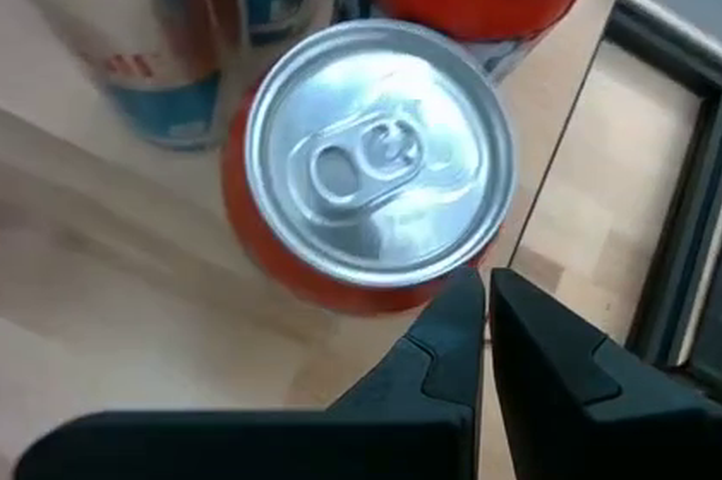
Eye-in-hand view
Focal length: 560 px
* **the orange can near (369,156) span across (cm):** 5
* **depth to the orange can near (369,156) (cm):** 11
